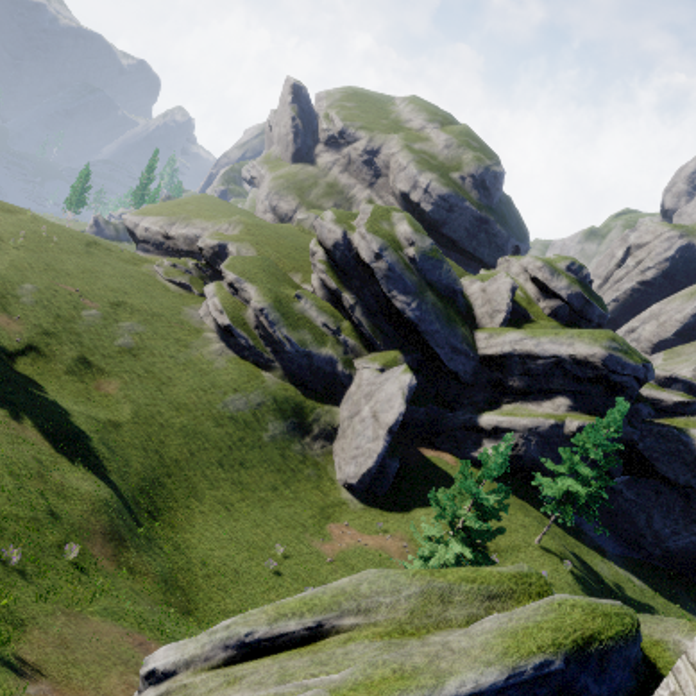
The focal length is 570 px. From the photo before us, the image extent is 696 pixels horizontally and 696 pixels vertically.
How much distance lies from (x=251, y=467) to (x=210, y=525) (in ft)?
19.9

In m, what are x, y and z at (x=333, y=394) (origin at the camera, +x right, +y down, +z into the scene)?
(-1.34, 3.50, 47.78)

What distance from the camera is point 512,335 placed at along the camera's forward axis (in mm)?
45802

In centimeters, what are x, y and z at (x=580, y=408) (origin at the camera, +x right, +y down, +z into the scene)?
(1647, 398, 4370)

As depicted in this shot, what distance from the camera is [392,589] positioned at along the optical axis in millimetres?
10366

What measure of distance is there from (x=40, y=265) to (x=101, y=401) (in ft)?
51.5

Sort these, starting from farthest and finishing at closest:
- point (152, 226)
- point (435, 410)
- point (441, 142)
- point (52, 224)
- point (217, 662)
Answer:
1. point (441, 142)
2. point (152, 226)
3. point (52, 224)
4. point (435, 410)
5. point (217, 662)

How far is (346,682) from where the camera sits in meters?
8.75

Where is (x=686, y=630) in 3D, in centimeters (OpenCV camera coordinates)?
(519, 428, 1012)

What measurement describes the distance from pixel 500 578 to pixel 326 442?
112ft

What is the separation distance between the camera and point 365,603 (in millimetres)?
10250

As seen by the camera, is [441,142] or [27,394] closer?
[27,394]

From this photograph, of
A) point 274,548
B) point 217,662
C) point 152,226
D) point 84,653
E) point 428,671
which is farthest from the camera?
point 152,226

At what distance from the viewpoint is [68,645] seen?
17.2m

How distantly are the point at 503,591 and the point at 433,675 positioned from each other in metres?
2.37

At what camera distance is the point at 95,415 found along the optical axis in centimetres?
3300

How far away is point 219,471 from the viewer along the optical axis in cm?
3645

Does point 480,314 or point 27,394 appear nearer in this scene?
point 27,394

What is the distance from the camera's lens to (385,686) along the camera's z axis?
28.0ft

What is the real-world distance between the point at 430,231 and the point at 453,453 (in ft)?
104

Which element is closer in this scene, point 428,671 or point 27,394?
point 428,671

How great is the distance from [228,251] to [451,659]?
167ft

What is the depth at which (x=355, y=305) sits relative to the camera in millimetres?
49294
